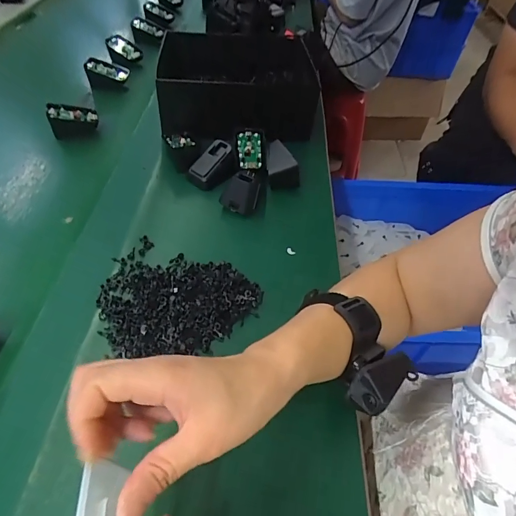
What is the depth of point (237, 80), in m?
0.563
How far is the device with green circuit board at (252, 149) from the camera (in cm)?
53.2
